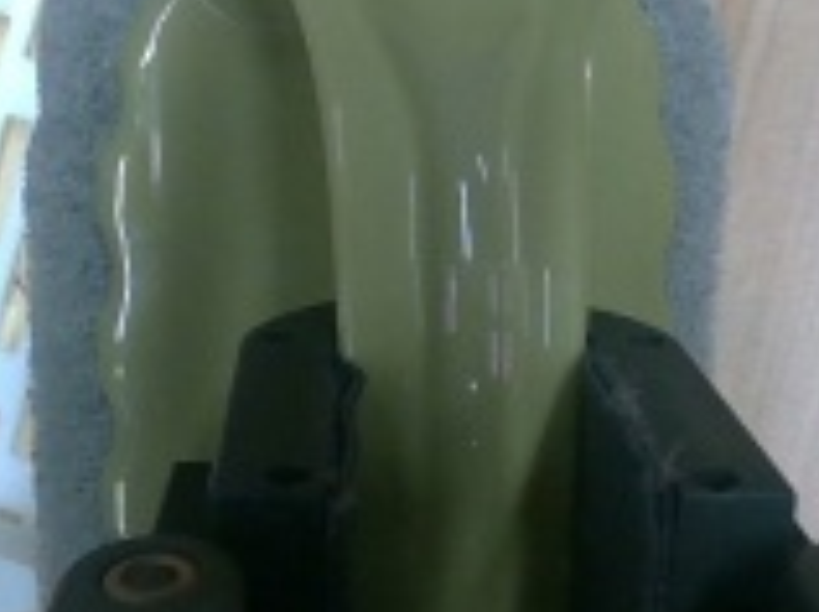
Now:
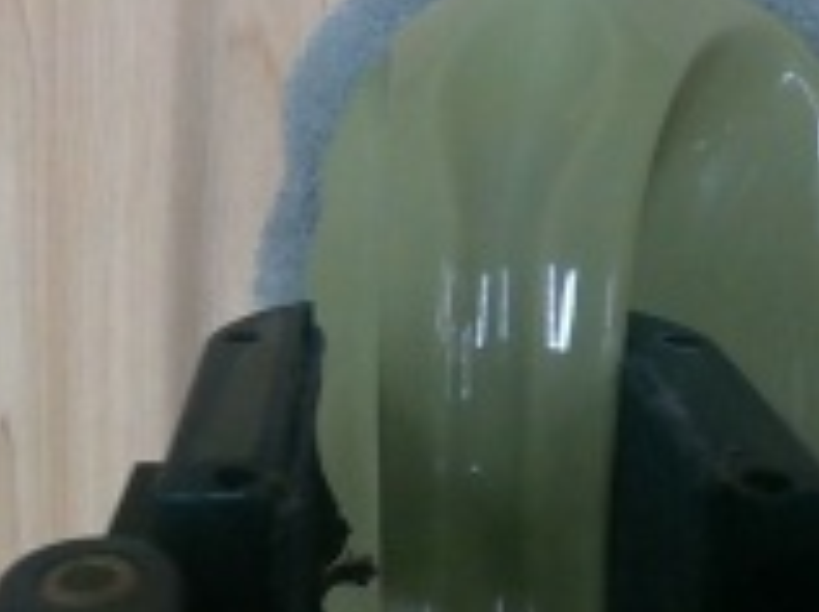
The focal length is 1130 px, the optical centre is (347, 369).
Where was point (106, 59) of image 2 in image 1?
out of view
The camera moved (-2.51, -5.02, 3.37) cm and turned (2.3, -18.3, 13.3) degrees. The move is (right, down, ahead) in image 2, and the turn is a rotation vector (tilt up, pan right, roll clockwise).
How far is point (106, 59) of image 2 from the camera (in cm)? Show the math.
Same point in image 1: out of view, so can't triangulate
Depth by eye ≈ 21.5 cm
